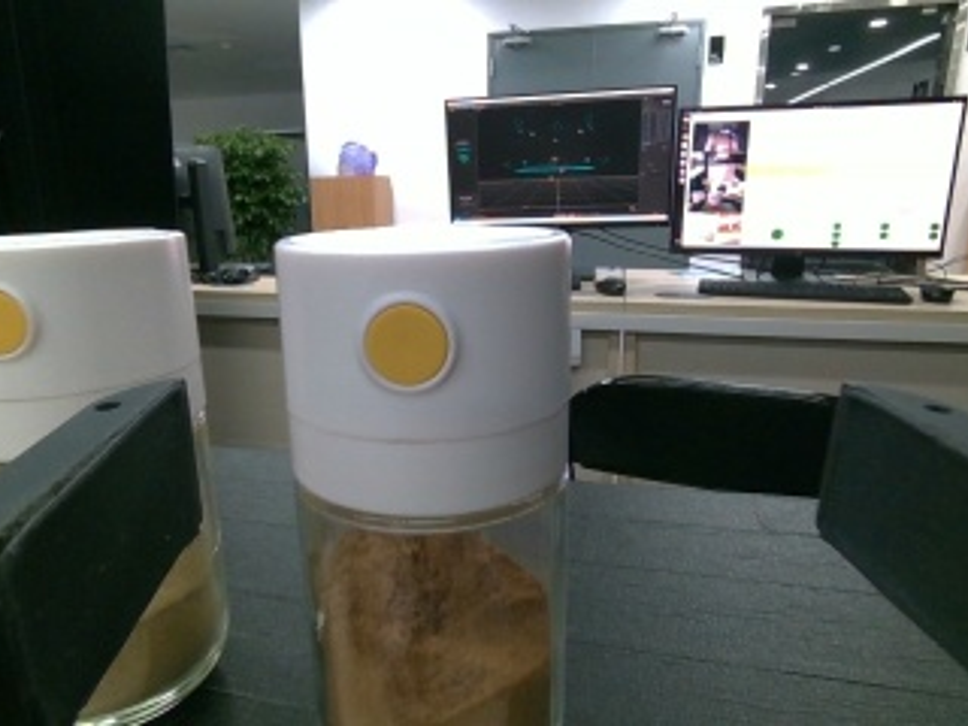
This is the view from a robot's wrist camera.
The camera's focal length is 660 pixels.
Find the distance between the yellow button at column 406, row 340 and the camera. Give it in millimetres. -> approx. 108 millimetres
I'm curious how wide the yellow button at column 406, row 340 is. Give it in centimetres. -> approx. 1.4 centimetres
